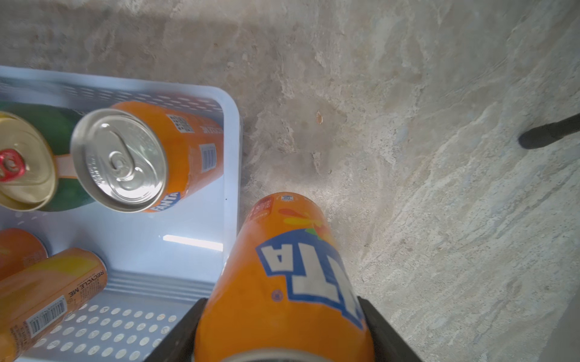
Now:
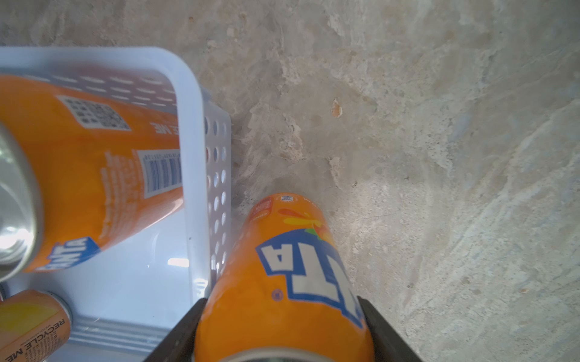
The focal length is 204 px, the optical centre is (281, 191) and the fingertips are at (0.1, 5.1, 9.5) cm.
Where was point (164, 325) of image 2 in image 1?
[185, 276]
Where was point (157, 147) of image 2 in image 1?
[206, 142]
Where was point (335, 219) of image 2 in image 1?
[315, 197]
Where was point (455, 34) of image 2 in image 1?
[399, 72]
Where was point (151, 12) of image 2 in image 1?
[185, 37]
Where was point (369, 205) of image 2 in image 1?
[340, 187]
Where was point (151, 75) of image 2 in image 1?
[207, 100]
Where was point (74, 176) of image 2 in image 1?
[179, 158]
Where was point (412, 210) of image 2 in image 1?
[369, 191]
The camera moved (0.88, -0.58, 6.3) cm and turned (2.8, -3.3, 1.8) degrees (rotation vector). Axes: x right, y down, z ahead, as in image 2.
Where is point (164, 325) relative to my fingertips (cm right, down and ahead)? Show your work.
Same point in image 1: (185, 276)
Lens distortion: small
Corrected for the turn = (185, 276) rotated by (-2.8, 3.3, -1.8) degrees = (200, 288)
Shift in y = 288 - 325 = -37 px
Pixels from centre = 288 - 191 = 97 px
Depth = (focal length * move down - pixels from centre * move ahead) / shift = (204 * (-0.58) - 97 * 6.3) / (-37) = (-118.32 - 611.1) / (-37) = -729.42 / (-37) = 19.7 cm
Right of the camera ≈ -11.3 cm
Down from the camera ≈ 12.1 cm
Offset = (right, down, depth) - fingertips = (-11.3, 12.1, 19.7) - (0.1, 5.1, 9.5) = (-11.4, 7.0, 10.2) cm
Between the fingers? no
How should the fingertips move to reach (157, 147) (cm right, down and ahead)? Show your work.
Same point in image 1: (206, 142)
Lens distortion: small
Corrected for the turn = (206, 142) rotated by (-2.8, 3.3, -1.8) degrees = (218, 155)
Shift in x = 218 - 157 = 61 px
Pixels from centre = 218 - 281 = -63 px
Depth = (focal length * move right - pixels from centre * move ahead) / shift = (204 * 0.88 - (-63) * 6.3) / 61 = (179.52 - (-396.9)) / 61 = 576.42 / 61 = 9.4 cm
Right of the camera = (x - centre x) * depth / focal length = (157 - 281) * 9.4 / 204 = -5.7 cm
Down from the camera = (y - centre y) * depth / focal length = (147 - 191) * 9.4 / 204 = -2.0 cm
Offset = (right, down, depth) - fingertips = (-5.7, -2.0, 9.4) - (0.1, 5.1, 9.5) = (-5.8, -7.1, -0.1) cm
Between the fingers? no
